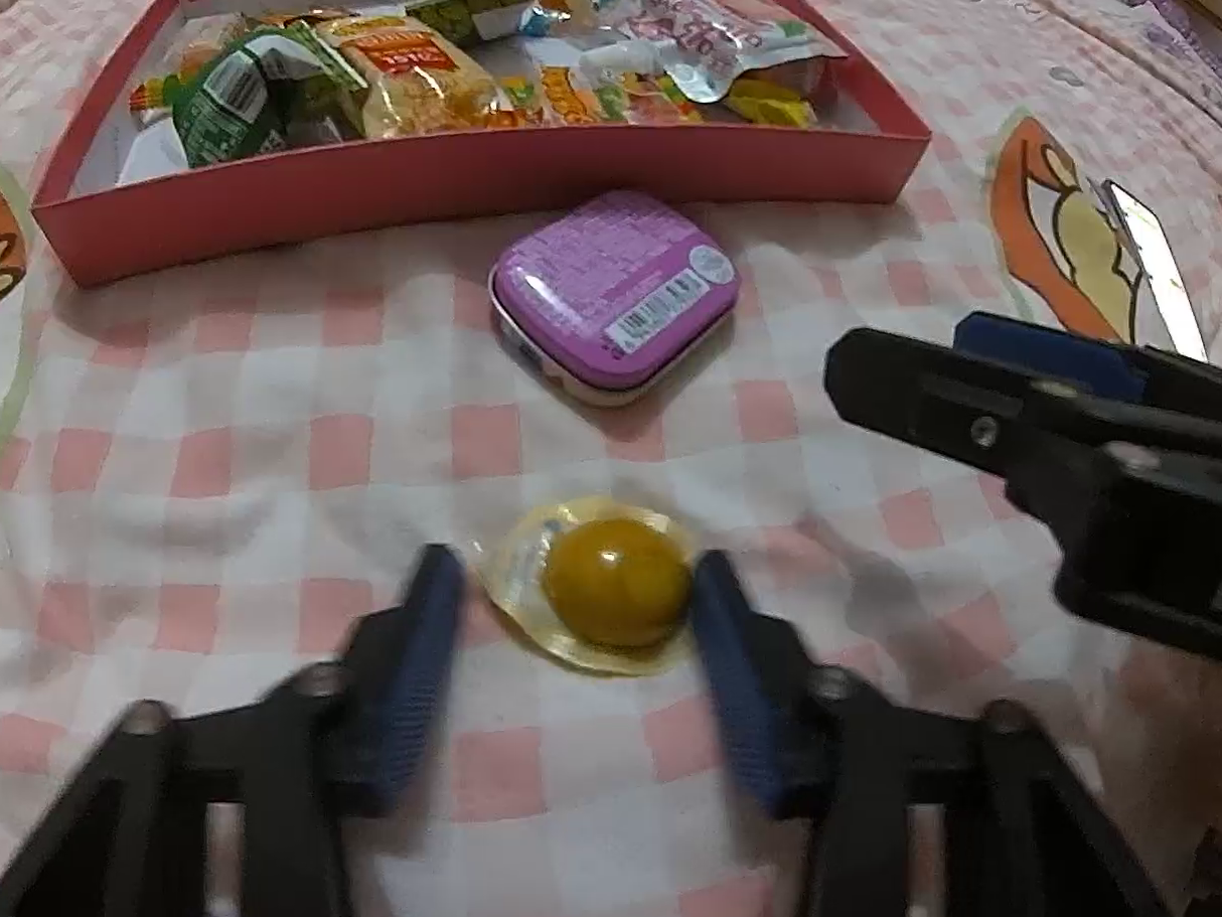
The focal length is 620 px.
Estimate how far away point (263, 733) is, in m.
0.065
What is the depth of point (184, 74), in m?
0.170
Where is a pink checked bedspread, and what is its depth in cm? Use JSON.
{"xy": [243, 420], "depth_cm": 12.9}
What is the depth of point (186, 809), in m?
0.057
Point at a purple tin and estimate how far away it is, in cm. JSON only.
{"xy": [617, 287], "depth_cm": 14.1}
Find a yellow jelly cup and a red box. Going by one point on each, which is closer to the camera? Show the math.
Yellow jelly cup: at (610, 589), depth ≈ 10.8 cm
Red box: at (484, 178), depth ≈ 14.9 cm
Depths: 10.8 < 14.9
Closer to the camera: yellow jelly cup
